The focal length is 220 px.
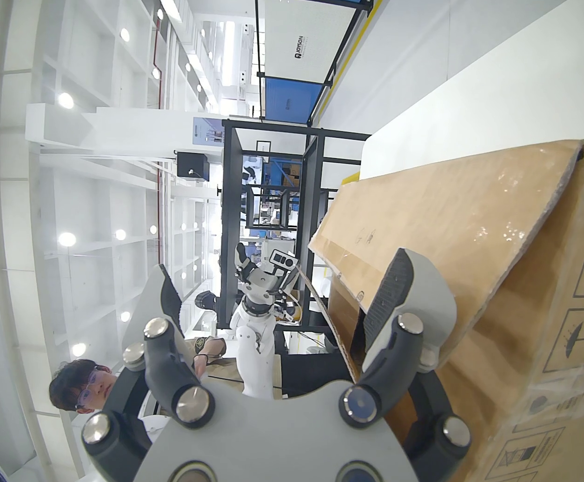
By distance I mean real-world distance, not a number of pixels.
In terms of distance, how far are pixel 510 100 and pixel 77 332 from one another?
466.0 centimetres

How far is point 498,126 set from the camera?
0.267 m

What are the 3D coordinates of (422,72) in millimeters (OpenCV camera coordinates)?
(812, -1041, 1333)

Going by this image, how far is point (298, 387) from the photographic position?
2.503 feet

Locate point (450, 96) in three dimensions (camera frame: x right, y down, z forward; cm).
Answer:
(25.8, -23.4, 35.0)

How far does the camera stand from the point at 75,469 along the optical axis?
242.4 centimetres

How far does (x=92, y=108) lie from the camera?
10.457 feet

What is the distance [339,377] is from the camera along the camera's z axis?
0.776m

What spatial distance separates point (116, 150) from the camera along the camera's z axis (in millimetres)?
3256

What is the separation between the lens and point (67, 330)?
9.750 ft

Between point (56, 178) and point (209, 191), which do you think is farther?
point (209, 191)

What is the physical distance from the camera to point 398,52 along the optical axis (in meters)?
1.608

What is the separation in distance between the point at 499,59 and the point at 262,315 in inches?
22.38

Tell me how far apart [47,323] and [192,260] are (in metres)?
2.918

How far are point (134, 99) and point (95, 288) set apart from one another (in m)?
3.311

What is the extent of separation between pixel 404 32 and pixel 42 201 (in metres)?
4.287

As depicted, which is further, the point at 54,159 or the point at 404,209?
the point at 54,159

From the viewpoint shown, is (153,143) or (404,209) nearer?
(404,209)

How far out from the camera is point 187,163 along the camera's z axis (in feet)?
11.348

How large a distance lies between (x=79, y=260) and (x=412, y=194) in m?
4.415

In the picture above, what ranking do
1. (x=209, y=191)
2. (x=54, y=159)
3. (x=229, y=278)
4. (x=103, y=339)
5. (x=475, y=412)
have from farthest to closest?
(x=209, y=191) → (x=103, y=339) → (x=54, y=159) → (x=229, y=278) → (x=475, y=412)

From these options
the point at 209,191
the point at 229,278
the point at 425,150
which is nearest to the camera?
the point at 425,150

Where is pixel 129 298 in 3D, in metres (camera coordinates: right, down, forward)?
(-2.988, 1.085, 4.028)
